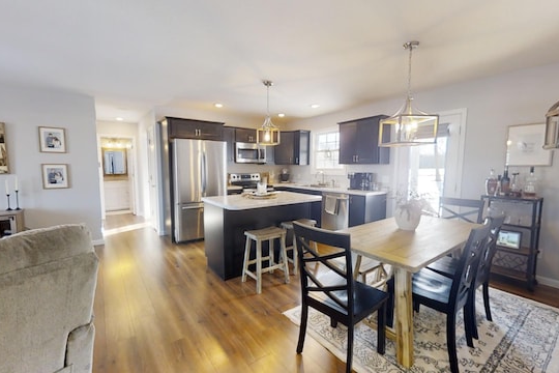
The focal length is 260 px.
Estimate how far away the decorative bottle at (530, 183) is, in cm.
290.8
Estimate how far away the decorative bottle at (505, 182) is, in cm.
294.3
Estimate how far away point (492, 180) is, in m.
3.031
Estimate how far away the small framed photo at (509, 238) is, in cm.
294.7
